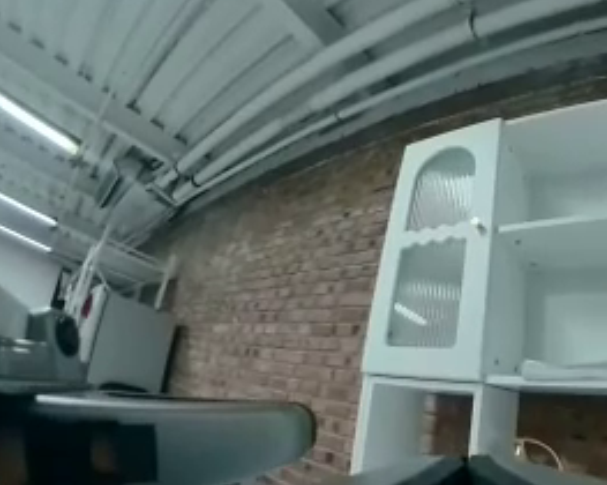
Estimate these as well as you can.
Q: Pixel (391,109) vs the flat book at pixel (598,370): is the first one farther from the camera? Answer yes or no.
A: Yes
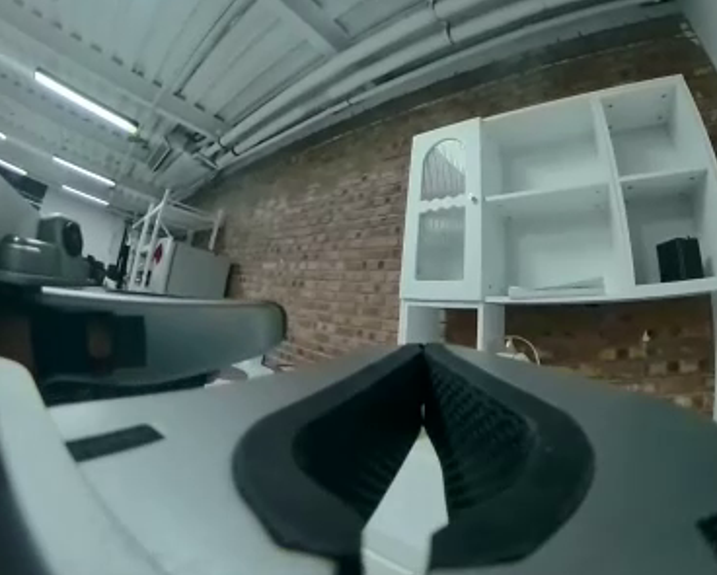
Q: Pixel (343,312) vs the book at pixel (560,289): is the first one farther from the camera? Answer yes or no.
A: Yes
